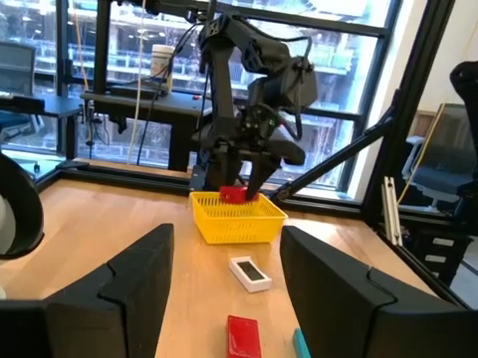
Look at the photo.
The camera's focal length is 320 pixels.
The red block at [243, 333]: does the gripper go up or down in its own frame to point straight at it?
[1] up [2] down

2

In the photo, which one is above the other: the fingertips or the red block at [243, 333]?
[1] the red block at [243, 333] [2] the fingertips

2

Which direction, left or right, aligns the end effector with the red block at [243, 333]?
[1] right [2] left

1

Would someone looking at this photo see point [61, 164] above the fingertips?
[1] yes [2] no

1

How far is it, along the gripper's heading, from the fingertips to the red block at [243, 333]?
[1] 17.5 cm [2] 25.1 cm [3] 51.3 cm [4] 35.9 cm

1

